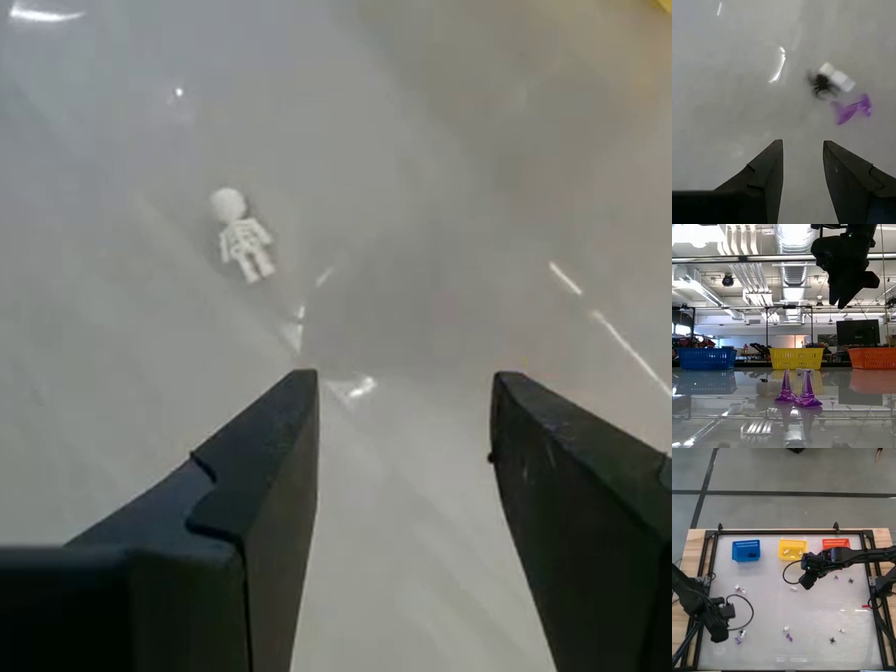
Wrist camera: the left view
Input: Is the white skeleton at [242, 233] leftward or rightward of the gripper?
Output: Left, as far as I can tell.
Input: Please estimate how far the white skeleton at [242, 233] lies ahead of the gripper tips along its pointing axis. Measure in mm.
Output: 136 mm along the approach axis.
